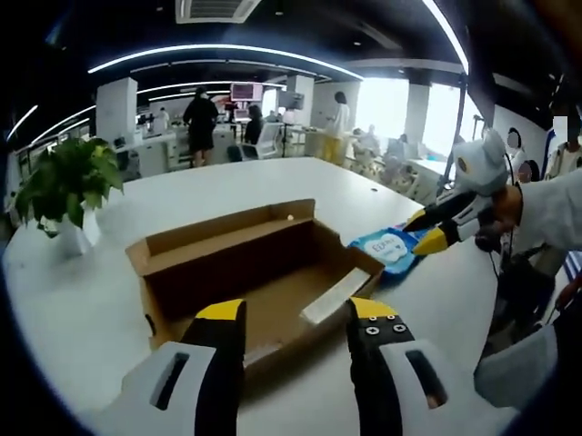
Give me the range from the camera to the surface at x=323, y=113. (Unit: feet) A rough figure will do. From the viewpoint of this photo, the surface at x=323, y=113 is 18 ft away.
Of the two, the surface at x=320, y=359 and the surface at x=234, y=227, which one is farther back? Of the surface at x=320, y=359 and the surface at x=234, y=227, the one sitting further away is the surface at x=234, y=227.
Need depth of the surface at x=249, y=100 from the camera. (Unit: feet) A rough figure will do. Judging by eye, the surface at x=249, y=100 is 9 ft from the camera.
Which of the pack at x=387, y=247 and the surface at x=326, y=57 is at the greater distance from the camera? In this photo, of the pack at x=387, y=247 and the surface at x=326, y=57, the more distant one is the surface at x=326, y=57.
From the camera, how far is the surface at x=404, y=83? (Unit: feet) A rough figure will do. In this image, the depth of the surface at x=404, y=83 is roughly 11 ft.
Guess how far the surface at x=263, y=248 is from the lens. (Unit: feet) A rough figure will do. In camera coordinates, the surface at x=263, y=248 has a depth of 1 ft.
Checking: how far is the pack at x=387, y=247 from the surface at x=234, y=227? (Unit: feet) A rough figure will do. From the pack at x=387, y=247 to the surface at x=234, y=227 it is 1 ft.
